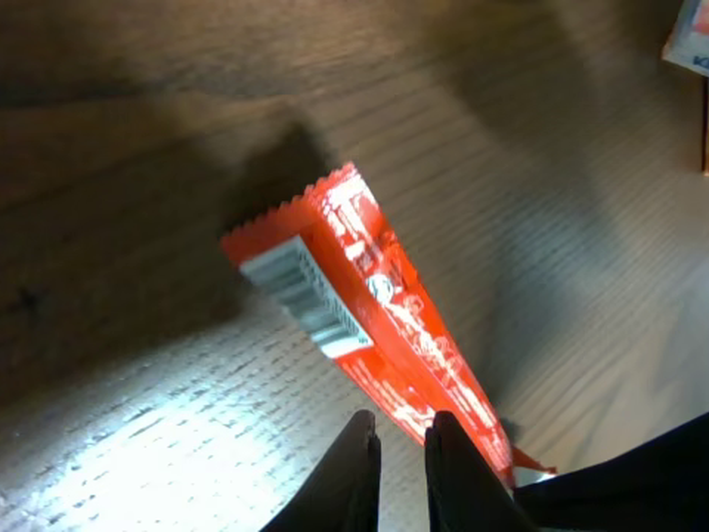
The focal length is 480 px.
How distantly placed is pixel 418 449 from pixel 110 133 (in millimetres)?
125

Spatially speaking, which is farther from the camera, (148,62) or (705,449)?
(705,449)

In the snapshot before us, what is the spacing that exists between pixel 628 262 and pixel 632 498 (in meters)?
0.12

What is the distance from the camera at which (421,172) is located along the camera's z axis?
0.13 meters

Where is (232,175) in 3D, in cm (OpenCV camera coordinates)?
(-2.6, -1.9, 10.4)

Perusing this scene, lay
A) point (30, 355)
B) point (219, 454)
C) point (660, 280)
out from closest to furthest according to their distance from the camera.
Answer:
point (30, 355) < point (219, 454) < point (660, 280)

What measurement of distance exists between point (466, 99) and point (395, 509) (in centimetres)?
13.0

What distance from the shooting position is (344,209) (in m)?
0.10

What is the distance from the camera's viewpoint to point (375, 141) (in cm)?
12.3

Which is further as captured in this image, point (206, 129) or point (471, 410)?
point (471, 410)

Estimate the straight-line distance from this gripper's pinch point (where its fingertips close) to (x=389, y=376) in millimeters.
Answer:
25

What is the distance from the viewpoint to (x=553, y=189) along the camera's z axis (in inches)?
6.70

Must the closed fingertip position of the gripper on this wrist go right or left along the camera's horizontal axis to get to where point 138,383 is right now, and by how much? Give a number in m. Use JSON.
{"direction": "left", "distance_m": 0.052}

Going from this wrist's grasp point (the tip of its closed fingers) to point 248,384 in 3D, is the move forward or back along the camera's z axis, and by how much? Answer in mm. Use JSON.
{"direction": "forward", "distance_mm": 21}

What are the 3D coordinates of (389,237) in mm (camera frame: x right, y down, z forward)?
(8, -7, 109)

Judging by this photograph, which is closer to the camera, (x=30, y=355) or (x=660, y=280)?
(x=30, y=355)

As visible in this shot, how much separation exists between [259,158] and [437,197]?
5.5 centimetres

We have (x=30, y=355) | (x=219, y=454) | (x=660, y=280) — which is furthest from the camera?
(x=660, y=280)

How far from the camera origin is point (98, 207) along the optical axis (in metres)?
0.09

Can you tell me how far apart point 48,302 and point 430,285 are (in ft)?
0.31

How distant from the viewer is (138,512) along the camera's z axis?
0.11 m

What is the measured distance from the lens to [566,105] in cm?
16.5

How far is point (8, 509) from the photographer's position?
9.4cm

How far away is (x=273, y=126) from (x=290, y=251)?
0.096 feet

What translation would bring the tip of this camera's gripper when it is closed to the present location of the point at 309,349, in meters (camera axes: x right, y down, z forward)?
(-0.019, -0.012, 0.030)

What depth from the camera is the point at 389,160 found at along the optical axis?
12.6 centimetres

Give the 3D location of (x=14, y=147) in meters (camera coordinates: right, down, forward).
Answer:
(-0.056, -0.020, 0.083)
